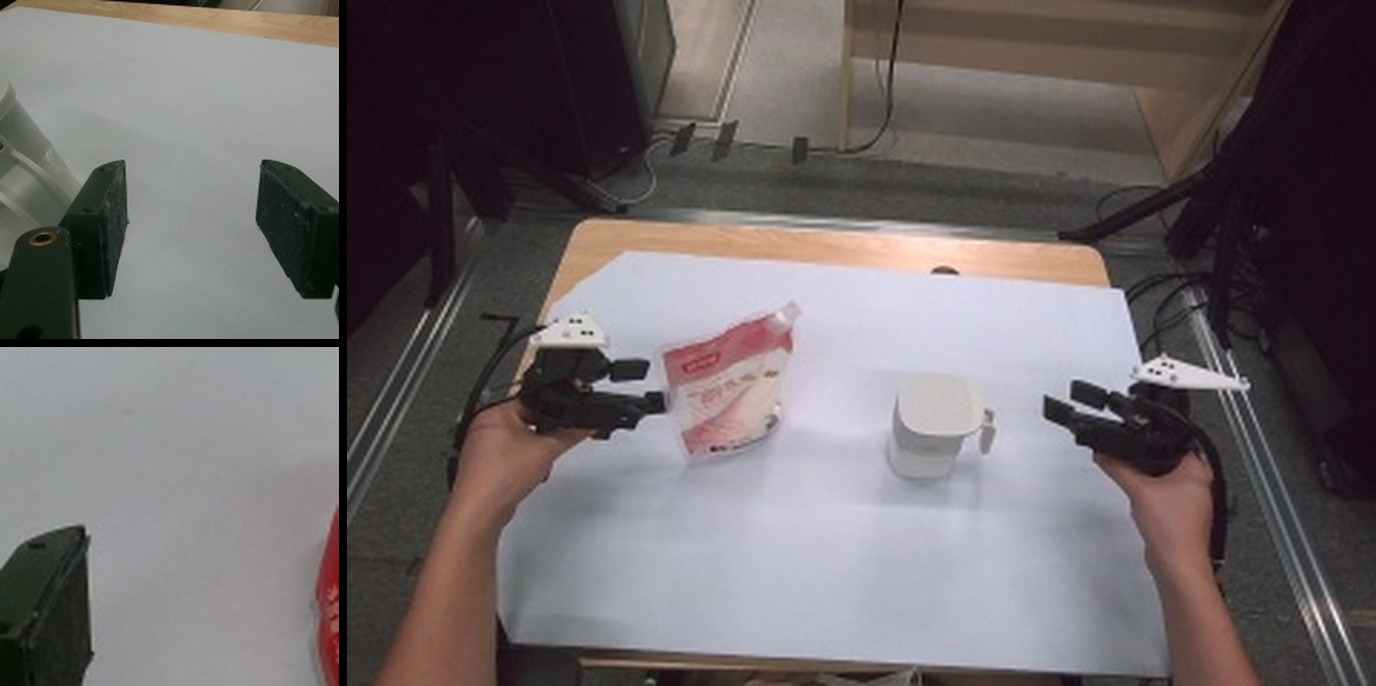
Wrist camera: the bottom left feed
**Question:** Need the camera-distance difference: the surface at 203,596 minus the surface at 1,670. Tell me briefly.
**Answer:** 4.8 in behind.

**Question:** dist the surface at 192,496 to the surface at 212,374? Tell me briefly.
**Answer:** Roughly 2.5 in in a straight line.

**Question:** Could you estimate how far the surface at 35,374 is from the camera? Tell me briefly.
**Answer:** 9.5 in, roughly.

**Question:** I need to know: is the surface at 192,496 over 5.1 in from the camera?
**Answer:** Yes

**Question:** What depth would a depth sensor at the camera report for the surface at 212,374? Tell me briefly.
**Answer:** Maybe 10.0 in.

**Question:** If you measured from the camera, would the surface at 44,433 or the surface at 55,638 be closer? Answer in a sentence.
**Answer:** The surface at 55,638 is nearer the lens.

